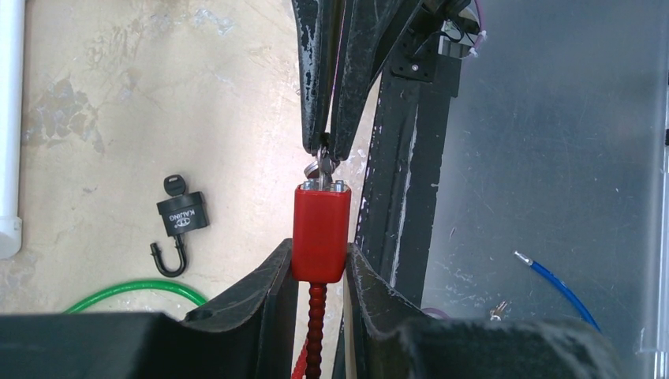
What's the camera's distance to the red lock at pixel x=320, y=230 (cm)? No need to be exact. 11 cm, roughly.
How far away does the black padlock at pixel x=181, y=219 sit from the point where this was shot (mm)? Maybe 438 mm.
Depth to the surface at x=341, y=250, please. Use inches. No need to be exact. 4 in.
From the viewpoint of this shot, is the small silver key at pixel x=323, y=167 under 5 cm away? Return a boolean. False
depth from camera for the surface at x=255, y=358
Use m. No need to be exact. Its depth is about 0.07 m.
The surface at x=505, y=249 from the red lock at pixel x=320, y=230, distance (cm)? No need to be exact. About 49 cm apart.
